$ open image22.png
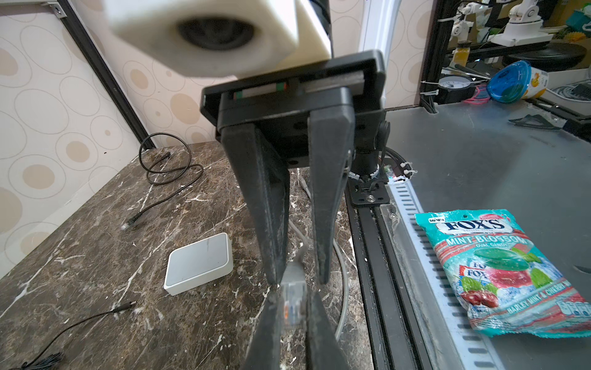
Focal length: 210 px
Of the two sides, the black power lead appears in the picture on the left.
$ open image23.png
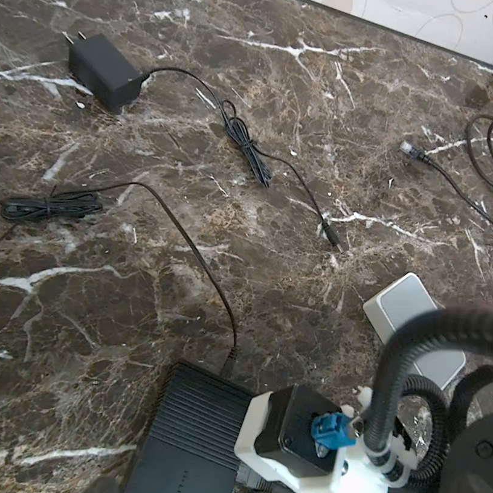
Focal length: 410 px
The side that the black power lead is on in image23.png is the right.
